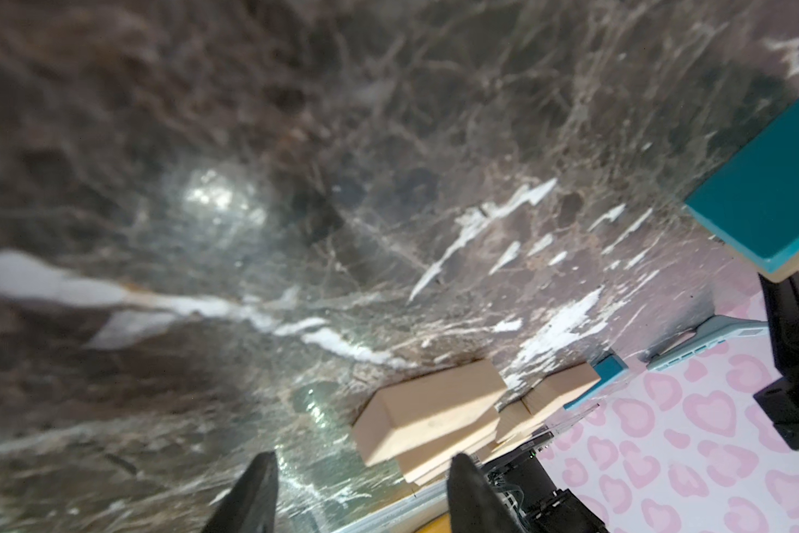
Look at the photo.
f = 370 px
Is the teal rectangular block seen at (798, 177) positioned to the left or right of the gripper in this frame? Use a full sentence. The side of the gripper that the teal rectangular block seen at (798, 177) is on is the right.
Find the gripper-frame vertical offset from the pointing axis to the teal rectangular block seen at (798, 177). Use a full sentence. The up/down move of the end effector in its own frame that lines it up with the teal rectangular block seen at (798, 177) is 61 mm up.
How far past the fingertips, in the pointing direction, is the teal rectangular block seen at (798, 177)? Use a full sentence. Along the tool axis, the teal rectangular block seen at (798, 177) sits beyond the tool tip by 48 mm.
